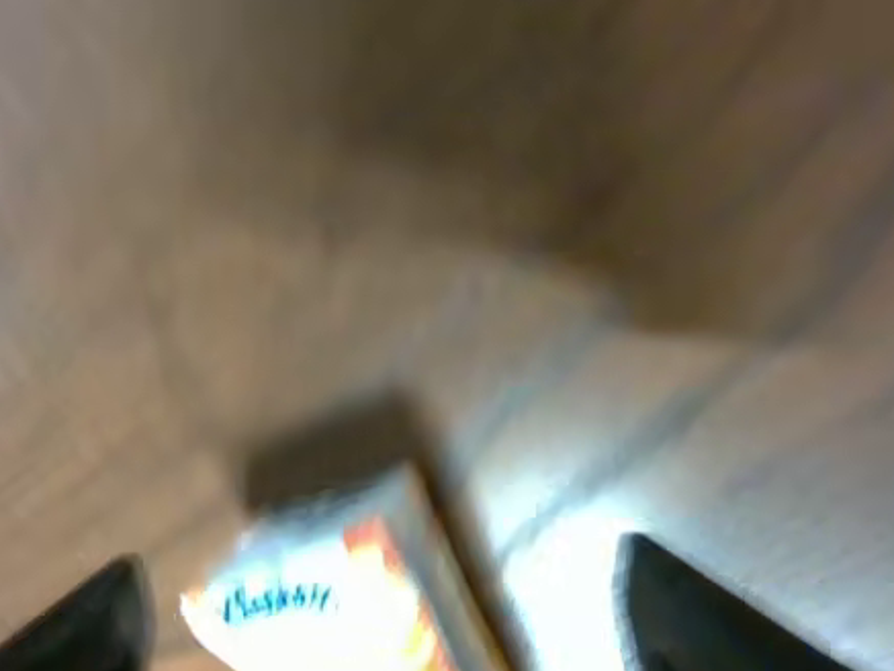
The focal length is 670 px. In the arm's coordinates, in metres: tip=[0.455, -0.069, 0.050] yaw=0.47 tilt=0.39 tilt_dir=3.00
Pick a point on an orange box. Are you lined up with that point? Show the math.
Orange box: at (330, 629)
Going straight down, the gripper lands at: (450, 462)
Offset right in the image ≈ -0.016 m
Offset up in the image ≈ -0.024 m
Image right, in the arm's axes = (cos(yaw), sin(yaw)) = (cos(0.47), sin(0.47)) = (0.892, 0.453)
Image up, in the arm's axes = (-sin(yaw), cos(yaw)) = (-0.453, 0.892)
Move = offset right · image right + offset up · image up = -0.016 · (0.892, 0.453) + (-0.024) · (-0.453, 0.892) = (-0.003, -0.029) m
New position = tip + move = (0.455, -0.069) + (-0.003, -0.029) = (0.452, -0.098) m
Length of the move = √((-0.003)² + (-0.029)²) = 0.029 m
Lined up (within 0.02 m)? 0.029 ≥ 0.02, so no
